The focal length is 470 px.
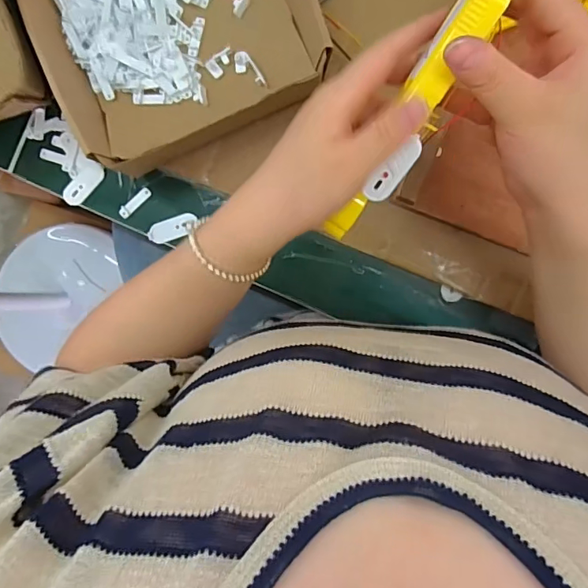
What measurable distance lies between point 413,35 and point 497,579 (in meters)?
0.257

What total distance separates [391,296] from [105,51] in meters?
0.353

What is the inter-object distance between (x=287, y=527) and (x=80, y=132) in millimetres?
357

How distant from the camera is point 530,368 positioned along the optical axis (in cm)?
27.2

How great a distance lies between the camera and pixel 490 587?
172 millimetres

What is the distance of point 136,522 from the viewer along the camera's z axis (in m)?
0.202

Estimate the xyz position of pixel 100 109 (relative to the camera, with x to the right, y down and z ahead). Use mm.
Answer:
(-180, -174, 441)

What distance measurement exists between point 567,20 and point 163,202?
0.368 meters

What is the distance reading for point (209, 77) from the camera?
44.2 cm

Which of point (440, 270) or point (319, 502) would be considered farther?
point (440, 270)

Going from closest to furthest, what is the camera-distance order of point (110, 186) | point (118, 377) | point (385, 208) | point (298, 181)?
point (298, 181) < point (118, 377) < point (385, 208) < point (110, 186)

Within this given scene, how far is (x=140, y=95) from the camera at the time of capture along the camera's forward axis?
44.3 centimetres

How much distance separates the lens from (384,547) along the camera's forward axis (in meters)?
0.183

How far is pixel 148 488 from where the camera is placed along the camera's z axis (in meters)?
0.216

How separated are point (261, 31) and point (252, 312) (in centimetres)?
34.3

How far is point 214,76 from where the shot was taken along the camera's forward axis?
440 millimetres

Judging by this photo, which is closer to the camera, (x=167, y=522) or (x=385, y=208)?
(x=167, y=522)

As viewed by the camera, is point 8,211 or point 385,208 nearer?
point 385,208

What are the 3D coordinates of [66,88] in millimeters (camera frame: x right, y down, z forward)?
(-197, -180, 411)

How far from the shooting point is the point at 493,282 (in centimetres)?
42.1

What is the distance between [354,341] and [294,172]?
0.105m

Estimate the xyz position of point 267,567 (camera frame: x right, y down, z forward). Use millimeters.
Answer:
(-9, 98, 178)

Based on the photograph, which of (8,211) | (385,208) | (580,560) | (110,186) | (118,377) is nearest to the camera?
(580,560)
